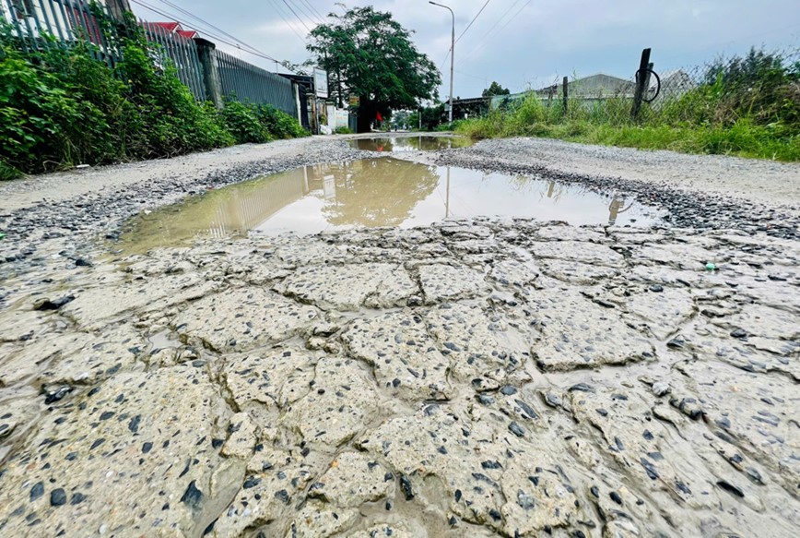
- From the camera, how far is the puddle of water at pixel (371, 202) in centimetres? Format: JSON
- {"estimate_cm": 224}
